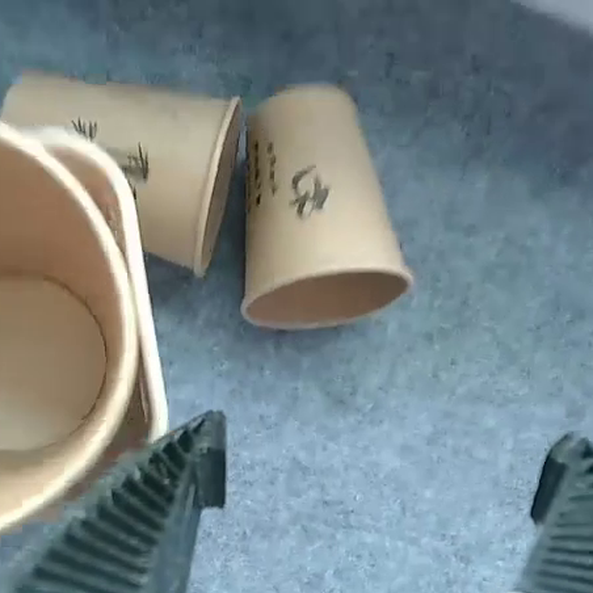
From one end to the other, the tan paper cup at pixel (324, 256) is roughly eleven centimetres.
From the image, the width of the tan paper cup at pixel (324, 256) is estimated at six centimetres.
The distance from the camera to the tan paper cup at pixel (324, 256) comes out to twenty-three centimetres.
